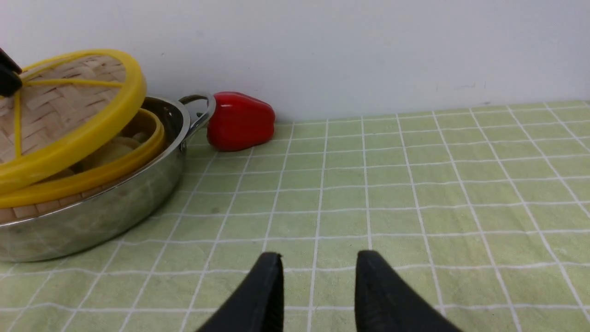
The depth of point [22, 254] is 363 mm.
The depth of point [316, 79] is 565 mm.
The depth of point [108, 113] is 346 mm.
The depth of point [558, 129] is 501 mm.
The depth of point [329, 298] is 319 mm.
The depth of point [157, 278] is 358 mm.
